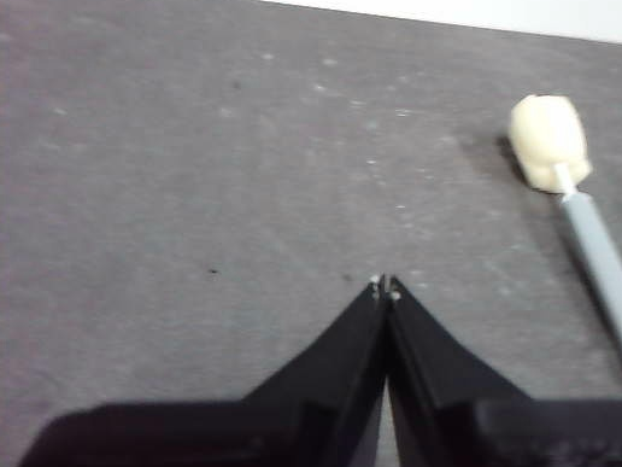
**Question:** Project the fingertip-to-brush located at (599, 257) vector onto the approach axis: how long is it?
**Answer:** 183 mm.

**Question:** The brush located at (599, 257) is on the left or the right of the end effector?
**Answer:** Right.

